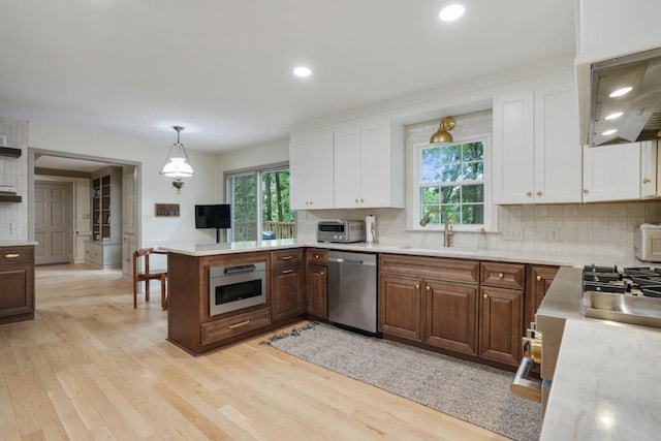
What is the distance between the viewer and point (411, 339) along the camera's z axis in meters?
3.10

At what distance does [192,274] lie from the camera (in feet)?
9.81

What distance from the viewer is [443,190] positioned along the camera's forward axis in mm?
3693

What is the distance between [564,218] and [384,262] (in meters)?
1.58

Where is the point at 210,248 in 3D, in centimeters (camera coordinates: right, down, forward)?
(-113, 26, 322)

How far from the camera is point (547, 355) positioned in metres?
0.95

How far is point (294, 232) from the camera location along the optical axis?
5223mm

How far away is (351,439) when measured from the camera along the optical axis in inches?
73.3

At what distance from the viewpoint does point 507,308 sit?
8.52 ft

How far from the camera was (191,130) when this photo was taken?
192 inches

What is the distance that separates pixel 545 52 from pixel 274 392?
318 cm

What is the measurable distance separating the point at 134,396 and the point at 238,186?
14.8 ft

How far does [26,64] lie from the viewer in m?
2.79

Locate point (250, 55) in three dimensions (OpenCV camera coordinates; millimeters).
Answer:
(-621, -1282, 2666)

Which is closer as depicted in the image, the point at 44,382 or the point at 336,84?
the point at 44,382

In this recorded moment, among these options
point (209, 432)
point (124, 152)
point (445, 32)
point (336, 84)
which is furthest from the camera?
point (124, 152)

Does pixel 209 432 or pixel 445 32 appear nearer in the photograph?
pixel 209 432

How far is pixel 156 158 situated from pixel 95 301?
7.68 feet

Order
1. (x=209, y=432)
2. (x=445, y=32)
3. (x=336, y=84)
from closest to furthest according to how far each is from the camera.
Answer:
(x=209, y=432)
(x=445, y=32)
(x=336, y=84)

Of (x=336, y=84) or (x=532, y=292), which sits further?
(x=336, y=84)

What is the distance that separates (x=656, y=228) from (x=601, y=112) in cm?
161

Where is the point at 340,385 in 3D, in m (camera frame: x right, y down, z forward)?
(0.07, 1.18, 2.45)

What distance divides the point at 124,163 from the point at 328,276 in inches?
151
